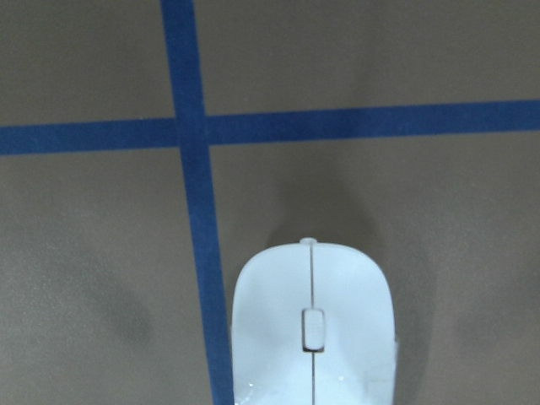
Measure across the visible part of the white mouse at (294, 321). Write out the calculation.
Actual size ≈ 5.5 cm
Edge pixels: (232, 321), (393, 321)
Size in the image = 393 - 232 = 161 px
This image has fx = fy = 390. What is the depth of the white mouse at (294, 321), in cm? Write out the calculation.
Distance from the camera = focal length · actual size / size in the image = 390 · 5.5 / 161 = 13.3 cm
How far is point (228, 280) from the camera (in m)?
0.15
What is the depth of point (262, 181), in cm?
13.8
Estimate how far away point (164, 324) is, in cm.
15.9
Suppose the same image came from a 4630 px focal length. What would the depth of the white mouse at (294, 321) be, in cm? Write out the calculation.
Distance from the camera = focal length · actual size / size in the image = 4630 · 5.5 / 161 = 158.2 cm
